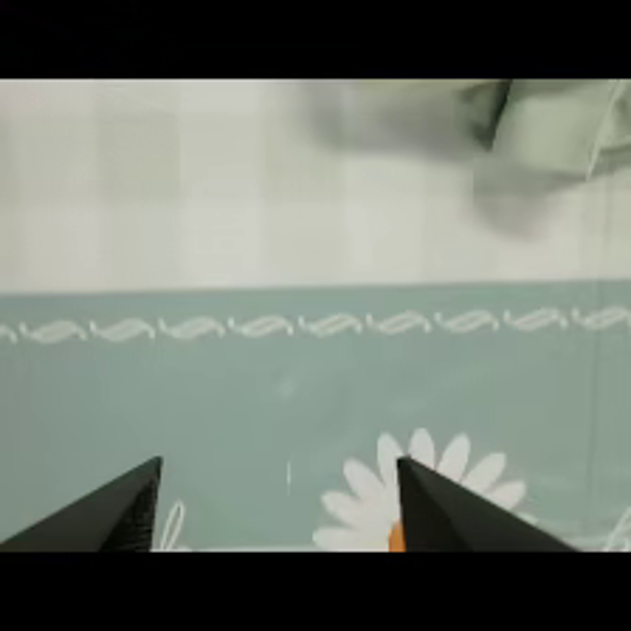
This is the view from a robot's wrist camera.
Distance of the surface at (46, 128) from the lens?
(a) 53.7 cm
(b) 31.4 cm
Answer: b
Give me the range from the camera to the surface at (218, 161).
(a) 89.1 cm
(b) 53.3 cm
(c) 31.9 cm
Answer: c
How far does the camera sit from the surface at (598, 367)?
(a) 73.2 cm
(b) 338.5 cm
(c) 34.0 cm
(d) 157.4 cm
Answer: c
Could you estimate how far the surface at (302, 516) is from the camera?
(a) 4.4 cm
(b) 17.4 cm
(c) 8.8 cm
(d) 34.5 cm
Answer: d
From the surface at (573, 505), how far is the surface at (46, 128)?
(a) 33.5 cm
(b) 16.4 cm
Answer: a
